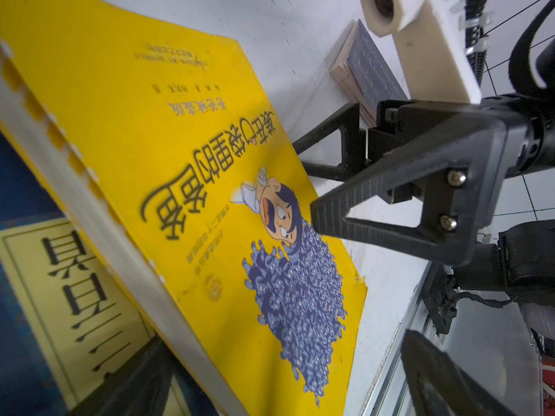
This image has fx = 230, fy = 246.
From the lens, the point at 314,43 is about 26.4 cm away.
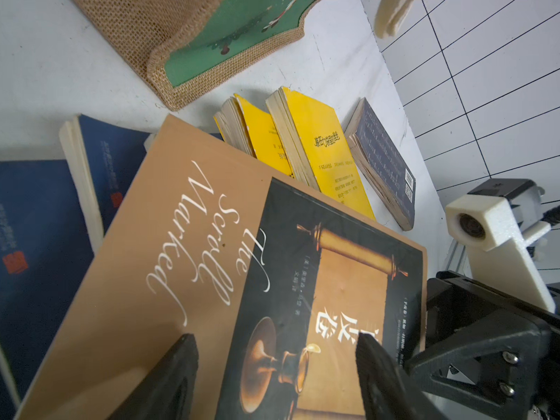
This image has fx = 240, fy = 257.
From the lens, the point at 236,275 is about 11.6 cm away.
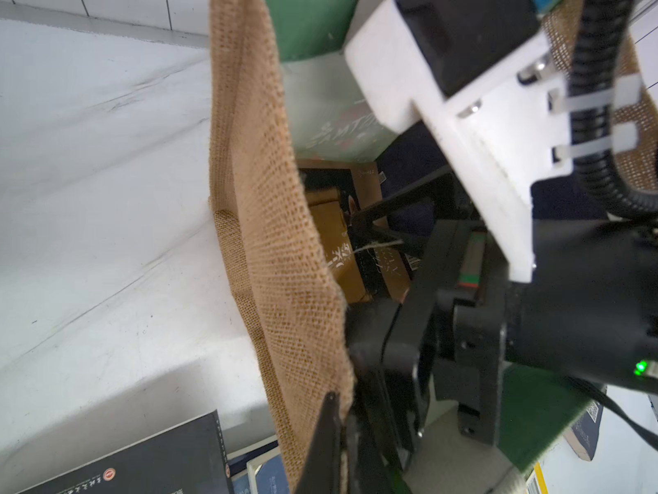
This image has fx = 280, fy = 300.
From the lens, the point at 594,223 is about 10.1 cm away.
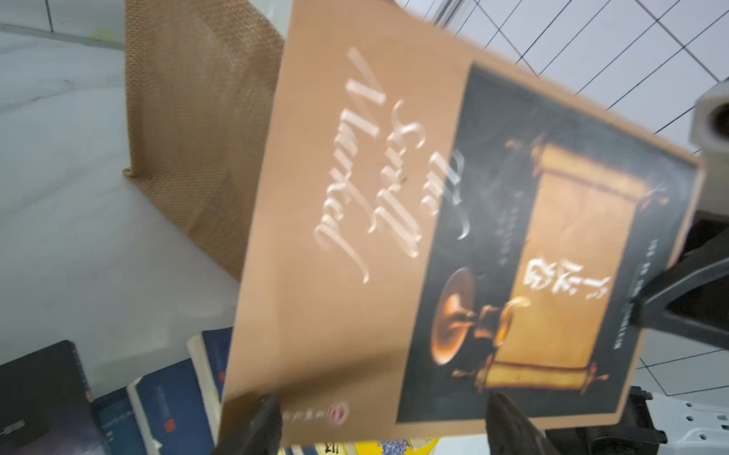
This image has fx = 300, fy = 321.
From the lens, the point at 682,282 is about 13.8 cm away.
